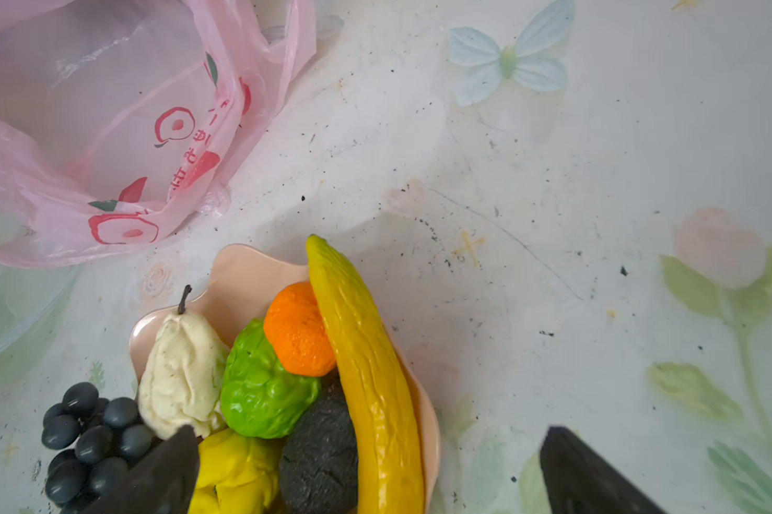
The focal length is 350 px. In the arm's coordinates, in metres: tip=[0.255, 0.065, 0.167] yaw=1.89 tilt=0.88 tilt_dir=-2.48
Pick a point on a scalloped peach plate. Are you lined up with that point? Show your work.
Scalloped peach plate: at (250, 275)
Going straight down, the gripper lands at: (437, 418)
Error right in the picture ~ -0.137 m
Error up in the picture ~ 0.087 m
Picture right, in the arm's axes = (cos(yaw), sin(yaw)) = (cos(1.89), sin(1.89)) = (-0.314, 0.949)
Picture up, in the arm's axes = (-sin(yaw), cos(yaw)) = (-0.949, -0.314)
Move = error right * picture right + error up * picture up = -0.137 * (-0.314, 0.949) + 0.087 * (-0.949, -0.314) = (-0.040, -0.157) m
New position = tip + move = (0.255, 0.065) + (-0.040, -0.157) = (0.215, -0.092) m
Distance to move = sqrt((-0.040)**2 + (-0.157)**2) = 0.162 m
Lined up (within 0.02 m)? 0.162 >= 0.02, so no
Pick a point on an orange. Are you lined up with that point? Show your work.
Orange: at (295, 327)
Going straight down, the gripper lands at: (437, 418)
Error right in the picture ~ -0.069 m
Error up in the picture ~ 0.042 m
Picture right, in the arm's axes = (cos(yaw), sin(yaw)) = (cos(1.89), sin(1.89)) = (-0.314, 0.949)
Picture up, in the arm's axes = (-sin(yaw), cos(yaw)) = (-0.949, -0.314)
Move = error right * picture right + error up * picture up = -0.069 * (-0.314, 0.949) + 0.042 * (-0.949, -0.314) = (-0.018, -0.079) m
New position = tip + move = (0.255, 0.065) + (-0.018, -0.079) = (0.237, -0.014) m
Distance to move = sqrt((-0.018)**2 + (-0.079)**2) = 0.081 m
Lined up (within 0.02 m)? 0.081 >= 0.02, so no
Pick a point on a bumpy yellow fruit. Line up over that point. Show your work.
Bumpy yellow fruit: at (375, 386)
Going straight down, the gripper lands at: (437, 418)
Error right in the picture ~ -0.026 m
Error up in the picture ~ 0.014 m
Picture right, in the arm's axes = (cos(yaw), sin(yaw)) = (cos(1.89), sin(1.89)) = (-0.314, 0.949)
Picture up, in the arm's axes = (-sin(yaw), cos(yaw)) = (-0.949, -0.314)
Move = error right * picture right + error up * picture up = -0.026 * (-0.314, 0.949) + 0.014 * (-0.949, -0.314) = (-0.005, -0.029) m
New position = tip + move = (0.255, 0.065) + (-0.005, -0.029) = (0.250, 0.036) m
Distance to move = sqrt((-0.005)**2 + (-0.029)**2) = 0.029 m
Already lined up (within 0.02 m)? 0.029 >= 0.02, so no
